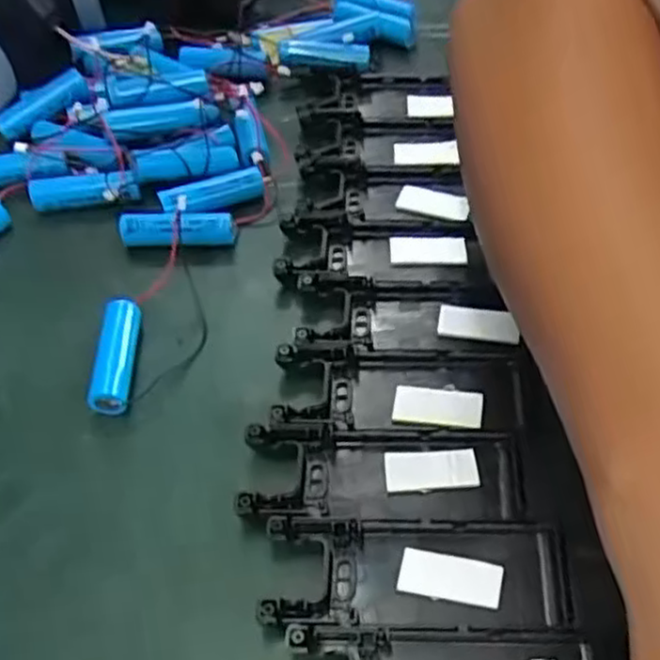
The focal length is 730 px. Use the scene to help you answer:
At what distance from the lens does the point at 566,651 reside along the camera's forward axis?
21.7cm

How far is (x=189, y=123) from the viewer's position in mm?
389

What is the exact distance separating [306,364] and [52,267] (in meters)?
0.136

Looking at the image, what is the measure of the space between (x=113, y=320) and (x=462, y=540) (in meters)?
0.165

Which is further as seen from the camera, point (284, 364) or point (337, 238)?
point (337, 238)

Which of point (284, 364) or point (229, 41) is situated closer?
point (284, 364)

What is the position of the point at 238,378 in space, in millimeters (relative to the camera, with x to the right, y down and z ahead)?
(-36, 22, 307)

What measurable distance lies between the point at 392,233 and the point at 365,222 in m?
0.014

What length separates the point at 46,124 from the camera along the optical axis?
402 millimetres

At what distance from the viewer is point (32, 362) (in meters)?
0.320

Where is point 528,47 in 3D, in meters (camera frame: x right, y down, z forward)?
(0.066, -0.090, 0.254)

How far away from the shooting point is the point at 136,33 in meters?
0.452

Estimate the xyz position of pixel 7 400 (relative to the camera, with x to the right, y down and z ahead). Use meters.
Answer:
(-0.127, 0.030, 0.305)

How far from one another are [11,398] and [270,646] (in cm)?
15.2

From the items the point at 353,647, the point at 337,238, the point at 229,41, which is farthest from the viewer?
the point at 229,41

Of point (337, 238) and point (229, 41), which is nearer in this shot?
point (337, 238)

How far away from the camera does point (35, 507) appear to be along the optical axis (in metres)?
0.273

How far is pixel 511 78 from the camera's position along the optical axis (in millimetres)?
258

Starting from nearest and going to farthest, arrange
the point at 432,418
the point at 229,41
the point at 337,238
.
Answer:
1. the point at 432,418
2. the point at 337,238
3. the point at 229,41

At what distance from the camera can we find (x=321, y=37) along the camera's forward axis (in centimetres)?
43.7

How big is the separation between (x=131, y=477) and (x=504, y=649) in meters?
0.150

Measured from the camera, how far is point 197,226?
0.349 meters

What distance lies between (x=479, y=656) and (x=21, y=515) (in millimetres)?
171
